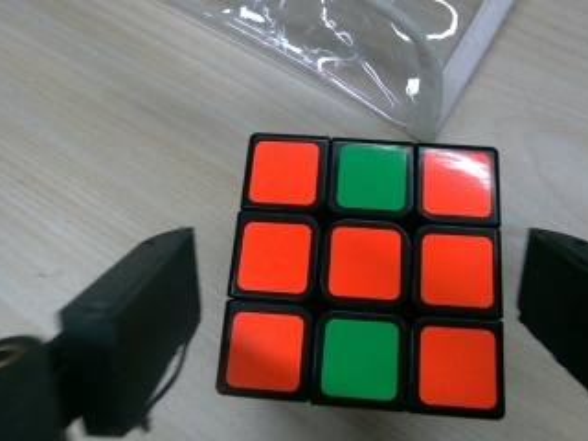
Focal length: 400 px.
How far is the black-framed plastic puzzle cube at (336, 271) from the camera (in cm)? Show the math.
True span: about 5.5 cm
Endpoints: (232, 264), (500, 283)
Span in pixels = sqrt((500 - 232)^2 + (283 - 264)^2) = 269 px
Distance from the camera = focal length * true span / span in pixels = 400 * 5.5 / 269 = 8.2 cm
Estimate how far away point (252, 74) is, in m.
0.159
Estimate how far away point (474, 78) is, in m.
0.155
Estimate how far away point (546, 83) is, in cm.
15.3
